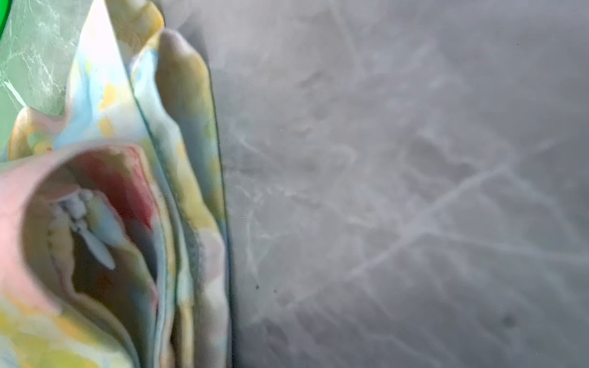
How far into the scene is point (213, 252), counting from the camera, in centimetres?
It's 9.4 cm away.
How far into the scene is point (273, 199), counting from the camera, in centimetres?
It's 9.0 cm away.
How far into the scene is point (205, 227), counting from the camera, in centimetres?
It's 9.4 cm away.
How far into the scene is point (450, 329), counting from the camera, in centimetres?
It's 7.0 cm away.
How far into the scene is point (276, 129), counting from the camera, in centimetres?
It's 9.0 cm away.
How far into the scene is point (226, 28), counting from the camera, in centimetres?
It's 10.0 cm away.
